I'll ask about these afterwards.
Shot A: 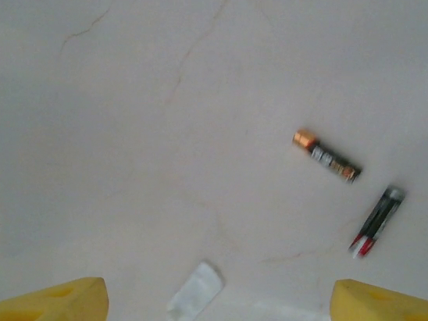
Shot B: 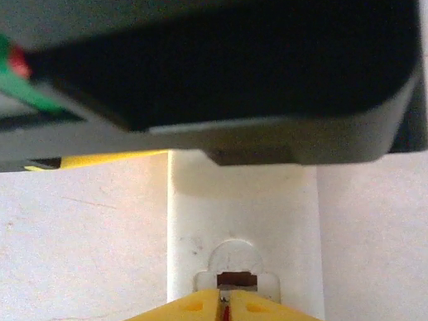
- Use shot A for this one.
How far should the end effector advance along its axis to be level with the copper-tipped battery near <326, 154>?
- About 9.9 centimetres.
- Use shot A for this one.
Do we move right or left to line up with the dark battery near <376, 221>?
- Right, that's it.
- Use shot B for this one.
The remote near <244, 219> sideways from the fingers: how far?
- About 0.5 centimetres right, I think.
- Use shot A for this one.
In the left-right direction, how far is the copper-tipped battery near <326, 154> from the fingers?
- Roughly 6.3 centimetres right.
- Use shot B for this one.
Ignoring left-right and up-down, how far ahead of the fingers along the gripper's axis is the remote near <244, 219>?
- 1.2 centimetres forward.
